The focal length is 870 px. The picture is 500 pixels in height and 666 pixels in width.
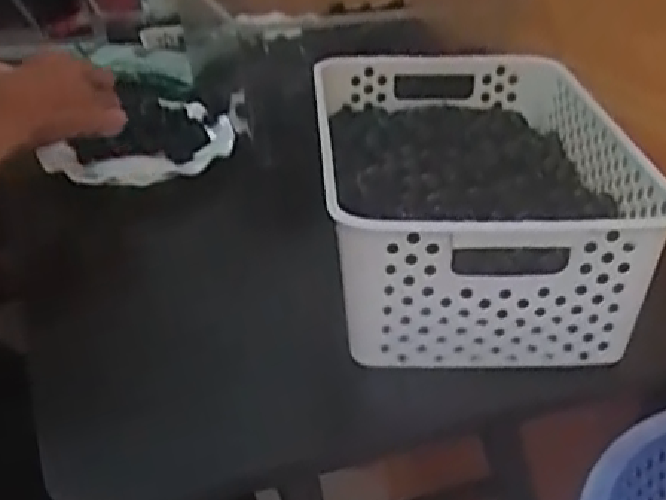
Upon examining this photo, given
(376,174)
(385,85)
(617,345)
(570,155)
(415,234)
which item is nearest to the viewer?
(415,234)

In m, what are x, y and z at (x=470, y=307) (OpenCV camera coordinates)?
(0.083, 0.034, 0.527)

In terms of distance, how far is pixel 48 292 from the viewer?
2.737 feet

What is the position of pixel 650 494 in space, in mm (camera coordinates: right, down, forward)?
(185, 143, 516)

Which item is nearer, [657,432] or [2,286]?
[657,432]

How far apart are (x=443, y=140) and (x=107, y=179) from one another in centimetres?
32.0

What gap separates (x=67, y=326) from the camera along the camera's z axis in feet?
2.848

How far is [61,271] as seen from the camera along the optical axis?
0.823 metres

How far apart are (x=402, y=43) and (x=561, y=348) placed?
17.42 inches

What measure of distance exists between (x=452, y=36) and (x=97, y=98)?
0.376 metres

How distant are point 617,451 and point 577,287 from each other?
0.096 m

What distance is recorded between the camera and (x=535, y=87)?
764mm

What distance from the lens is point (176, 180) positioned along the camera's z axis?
80.4cm

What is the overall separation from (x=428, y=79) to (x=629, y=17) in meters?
0.224

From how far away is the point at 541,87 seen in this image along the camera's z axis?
0.757 metres

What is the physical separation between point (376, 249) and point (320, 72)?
294 mm

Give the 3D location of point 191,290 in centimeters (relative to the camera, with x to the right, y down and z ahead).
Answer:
(-14.3, 4.1, 87.2)

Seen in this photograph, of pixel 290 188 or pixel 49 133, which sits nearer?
pixel 49 133

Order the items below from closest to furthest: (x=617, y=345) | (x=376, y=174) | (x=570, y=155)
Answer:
1. (x=617, y=345)
2. (x=376, y=174)
3. (x=570, y=155)

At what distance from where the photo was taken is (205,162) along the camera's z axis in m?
0.833

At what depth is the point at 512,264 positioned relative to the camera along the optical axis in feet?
1.736

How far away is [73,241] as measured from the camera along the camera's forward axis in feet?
2.624

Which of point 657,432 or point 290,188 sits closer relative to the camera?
point 657,432
